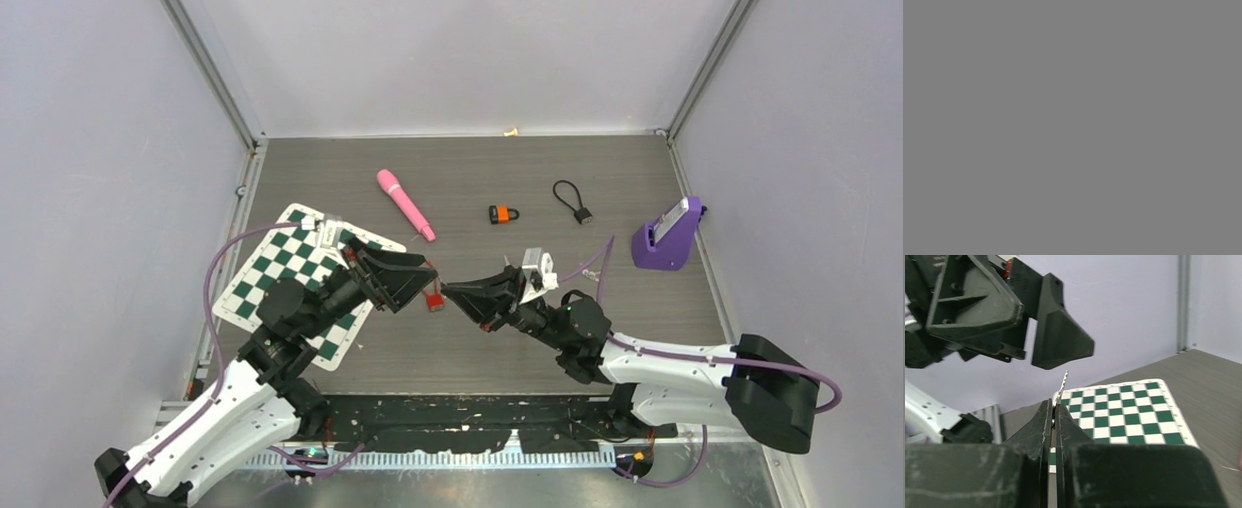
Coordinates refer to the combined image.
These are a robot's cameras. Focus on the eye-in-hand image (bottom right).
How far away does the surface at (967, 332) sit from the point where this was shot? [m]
Around 0.148 metres

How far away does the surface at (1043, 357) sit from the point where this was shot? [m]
Around 0.208 metres

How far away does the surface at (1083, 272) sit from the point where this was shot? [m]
Around 0.682 metres

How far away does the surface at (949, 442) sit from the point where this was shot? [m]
Around 0.377 metres

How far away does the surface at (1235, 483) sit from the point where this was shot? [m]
Around 0.383 metres

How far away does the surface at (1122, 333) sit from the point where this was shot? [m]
Around 0.814 metres

